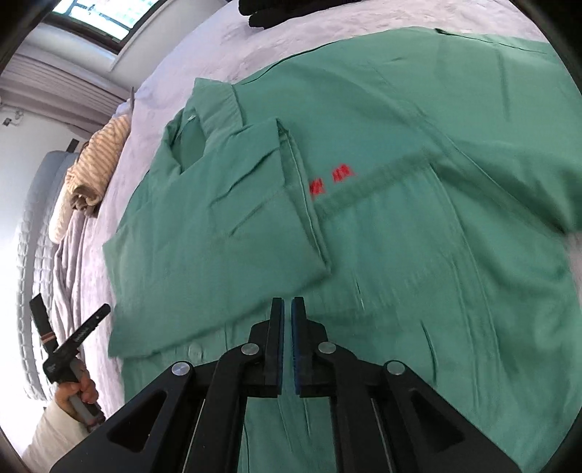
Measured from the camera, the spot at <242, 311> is 14.2 cm away.
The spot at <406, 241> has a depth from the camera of 9.9 cm.
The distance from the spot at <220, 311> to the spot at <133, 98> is 88.9 cm.
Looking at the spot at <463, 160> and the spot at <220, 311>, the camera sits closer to the spot at <463, 160>.
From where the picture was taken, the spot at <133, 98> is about 54.3 cm away.
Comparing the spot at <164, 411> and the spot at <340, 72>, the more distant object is the spot at <340, 72>.
